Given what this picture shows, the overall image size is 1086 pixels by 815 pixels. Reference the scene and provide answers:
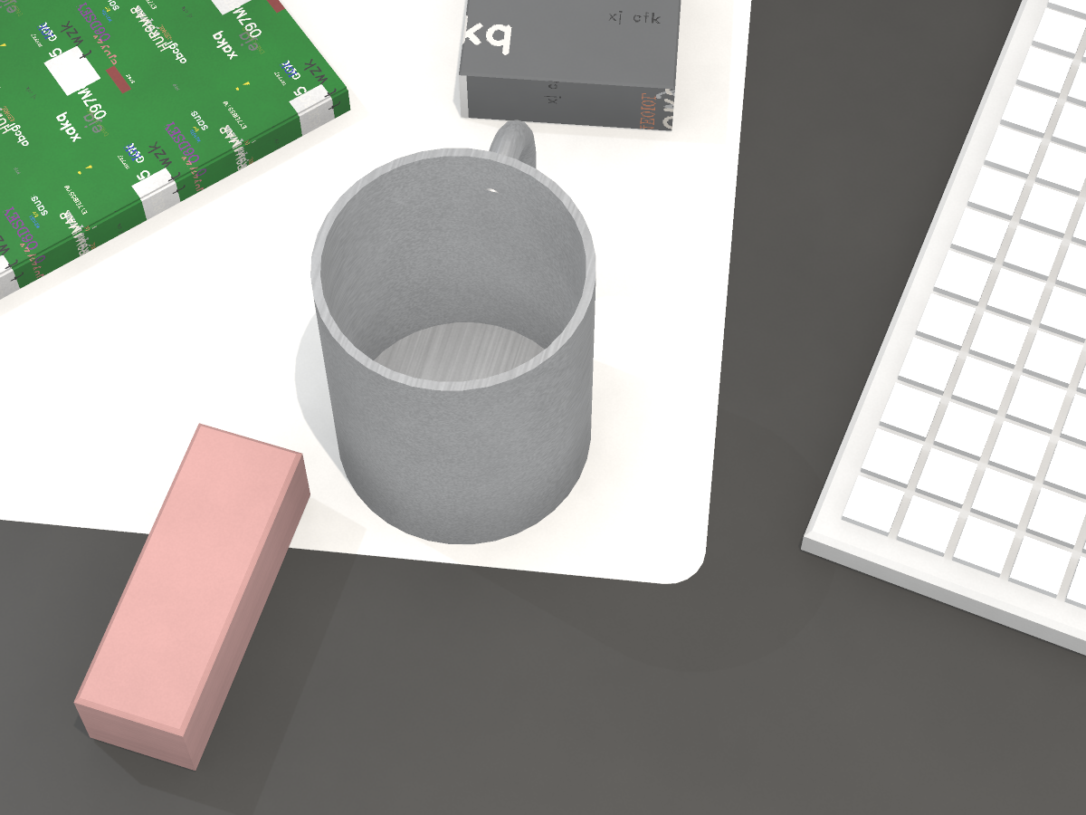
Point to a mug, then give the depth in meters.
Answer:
(459, 311), 0.829 meters

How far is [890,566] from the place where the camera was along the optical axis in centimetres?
78.1

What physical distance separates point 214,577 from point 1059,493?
0.275 metres

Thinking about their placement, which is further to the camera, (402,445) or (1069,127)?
(1069,127)

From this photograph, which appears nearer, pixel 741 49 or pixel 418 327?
pixel 418 327

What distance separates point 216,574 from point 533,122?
0.730ft

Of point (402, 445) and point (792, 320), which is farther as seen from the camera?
point (792, 320)

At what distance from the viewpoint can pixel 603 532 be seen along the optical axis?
80.1cm

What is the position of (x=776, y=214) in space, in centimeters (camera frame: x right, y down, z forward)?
(8.3, -6.9, 86.2)

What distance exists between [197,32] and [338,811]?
0.988 ft

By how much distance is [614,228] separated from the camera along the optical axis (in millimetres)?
859

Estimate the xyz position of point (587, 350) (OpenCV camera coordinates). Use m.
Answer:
(0.014, -0.018, 0.745)

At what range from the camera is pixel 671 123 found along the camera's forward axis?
0.874m

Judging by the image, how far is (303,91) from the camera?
2.860 ft

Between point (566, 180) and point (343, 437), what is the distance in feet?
0.480

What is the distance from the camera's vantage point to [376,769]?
762 millimetres

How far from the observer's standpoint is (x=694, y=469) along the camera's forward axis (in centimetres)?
81.2

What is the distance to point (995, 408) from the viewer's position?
0.804 metres
